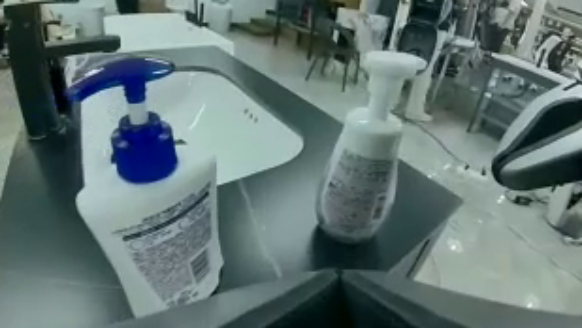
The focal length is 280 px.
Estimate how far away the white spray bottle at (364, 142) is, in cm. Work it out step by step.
Physical size ~ 5.1 cm
Endpoints: (339, 134), (398, 154)
Size in pixels = sqrt((398 - 339)**2 + (154 - 134)**2) = 62 px
Distance from the camera = focal length * physical size / size in pixels = 280 * 5.1 / 62 = 23.0 cm
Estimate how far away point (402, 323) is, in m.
0.071
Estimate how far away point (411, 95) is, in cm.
256.3
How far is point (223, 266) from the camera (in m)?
0.212
